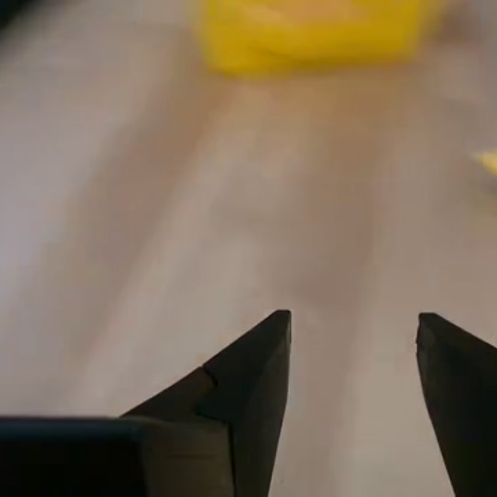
> fingertips to the yellow tray located at column 307, row 32, full move in tool frame pls
(in mm) A rough figure will do.
Left by 13 millimetres, then up by 87 millimetres, then forward by 185 millimetres.
